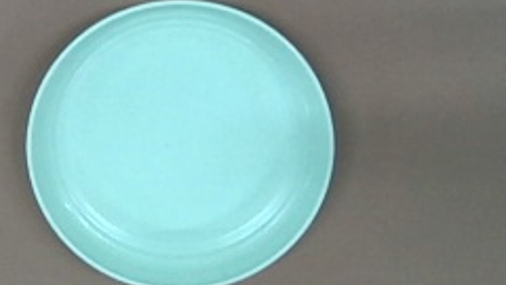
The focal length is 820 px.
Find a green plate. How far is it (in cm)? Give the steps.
Position in the image: (180, 146)
Opposite edges: (26, 146), (334, 146)
Span in the image = 334 - 26 = 308 px
True span ≈ 20.0 cm
Distance = focal length × true span / span in the image = 820 × 20.0 / 308 = 53.2 cm
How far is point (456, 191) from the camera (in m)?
0.56
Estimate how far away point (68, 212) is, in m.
0.55
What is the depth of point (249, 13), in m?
0.54
